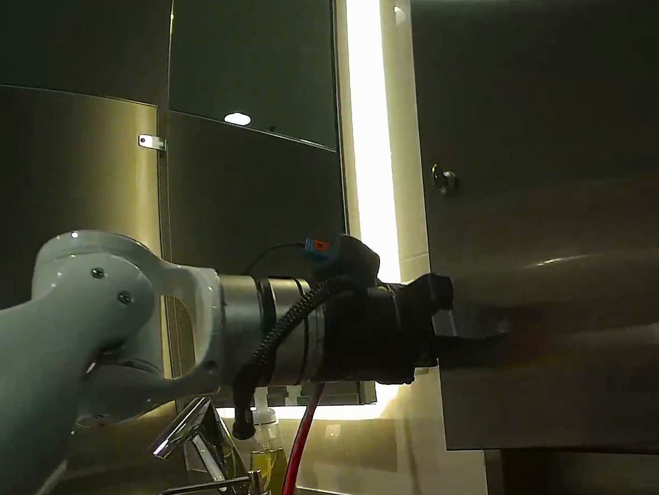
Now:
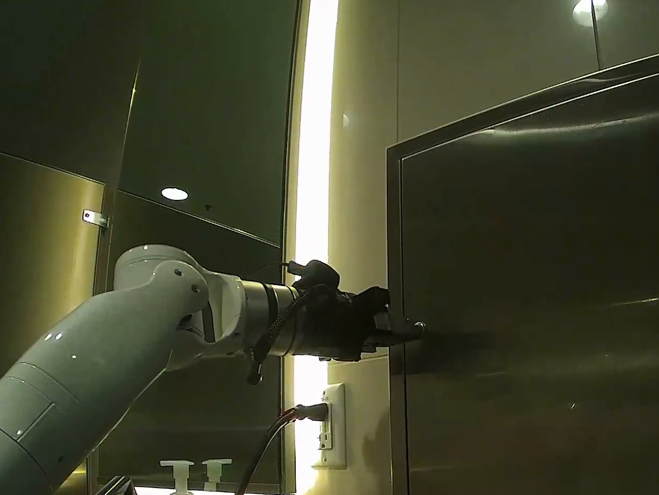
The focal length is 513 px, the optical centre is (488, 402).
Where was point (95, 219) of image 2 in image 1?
[153, 143]
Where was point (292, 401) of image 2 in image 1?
hidden
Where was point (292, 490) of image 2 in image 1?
[373, 400]
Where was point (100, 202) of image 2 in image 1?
[154, 125]
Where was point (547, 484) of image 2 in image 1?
out of view
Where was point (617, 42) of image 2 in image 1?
out of view
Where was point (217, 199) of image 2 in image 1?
[267, 95]
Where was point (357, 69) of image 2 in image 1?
out of view
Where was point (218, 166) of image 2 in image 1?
[265, 59]
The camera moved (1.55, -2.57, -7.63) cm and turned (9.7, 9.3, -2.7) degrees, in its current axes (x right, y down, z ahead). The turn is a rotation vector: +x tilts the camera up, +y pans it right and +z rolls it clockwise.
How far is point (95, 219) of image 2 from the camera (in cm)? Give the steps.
Same point in image 1: (153, 143)
Lens distortion: too large to triangulate
Estimated depth ≈ 114.1 cm
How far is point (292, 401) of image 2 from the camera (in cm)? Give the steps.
Same point in image 1: hidden, so can't triangulate
Estimated depth ≈ 72.4 cm
